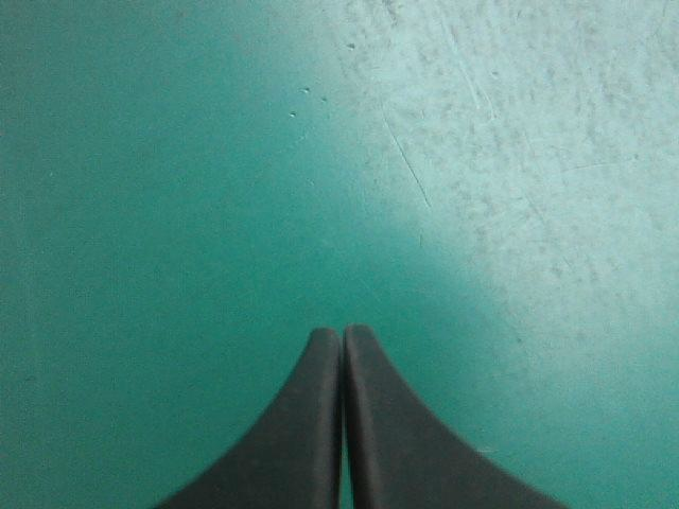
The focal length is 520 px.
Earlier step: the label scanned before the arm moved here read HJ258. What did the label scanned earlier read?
HJ258
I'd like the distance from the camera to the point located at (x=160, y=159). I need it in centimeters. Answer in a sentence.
That's 27.3 cm.
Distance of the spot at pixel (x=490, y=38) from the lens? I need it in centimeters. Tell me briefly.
24.4 cm from the camera.
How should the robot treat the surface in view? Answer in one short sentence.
Keep the fingertips from dragging across it, so they don't add more scratches.
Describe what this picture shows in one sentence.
Two dark gripper fingers reach in from the bottom edge over a scuffed, shiny teal-green surface with a bright glare at the upper right.
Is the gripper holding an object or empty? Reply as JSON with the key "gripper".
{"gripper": "empty"}
